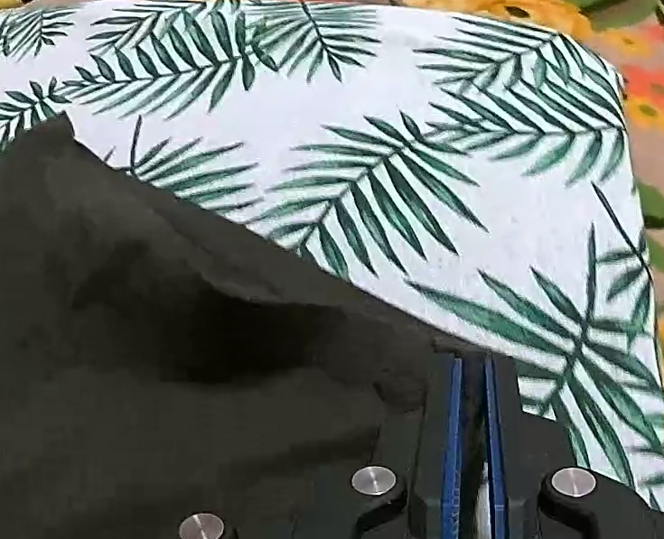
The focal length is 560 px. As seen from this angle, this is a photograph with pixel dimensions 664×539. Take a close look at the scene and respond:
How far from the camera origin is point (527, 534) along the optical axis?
0.069m

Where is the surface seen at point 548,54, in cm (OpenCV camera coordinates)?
(10.8, -11.1, 25.8)

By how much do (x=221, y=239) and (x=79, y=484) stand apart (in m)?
0.093

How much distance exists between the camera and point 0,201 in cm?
18.5

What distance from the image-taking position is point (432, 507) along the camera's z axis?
74 mm

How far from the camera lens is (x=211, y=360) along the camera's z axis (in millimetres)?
162

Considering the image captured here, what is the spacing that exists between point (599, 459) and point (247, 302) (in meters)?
0.111

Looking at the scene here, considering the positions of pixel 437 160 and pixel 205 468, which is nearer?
pixel 205 468

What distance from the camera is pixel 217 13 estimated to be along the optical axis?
293mm

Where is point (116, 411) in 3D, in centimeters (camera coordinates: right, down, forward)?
(-6.4, 4.1, 15.3)

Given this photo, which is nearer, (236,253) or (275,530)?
(275,530)

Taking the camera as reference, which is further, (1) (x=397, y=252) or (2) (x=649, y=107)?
(2) (x=649, y=107)

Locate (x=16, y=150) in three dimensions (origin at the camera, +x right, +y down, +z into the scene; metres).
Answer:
(-0.133, -0.045, 0.202)

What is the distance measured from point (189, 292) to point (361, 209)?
7.3cm

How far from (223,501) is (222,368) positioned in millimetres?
39

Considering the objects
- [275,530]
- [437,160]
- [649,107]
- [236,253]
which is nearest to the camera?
[275,530]

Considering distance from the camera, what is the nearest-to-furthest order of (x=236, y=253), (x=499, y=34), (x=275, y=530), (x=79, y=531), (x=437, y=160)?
(x=275, y=530), (x=79, y=531), (x=236, y=253), (x=437, y=160), (x=499, y=34)

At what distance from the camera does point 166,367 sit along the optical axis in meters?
0.162

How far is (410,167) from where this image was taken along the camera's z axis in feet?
0.706

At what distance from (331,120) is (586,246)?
11.8cm

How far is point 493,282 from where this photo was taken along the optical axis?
0.182 m

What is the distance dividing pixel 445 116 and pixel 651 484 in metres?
0.169

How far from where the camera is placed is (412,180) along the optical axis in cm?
21.1
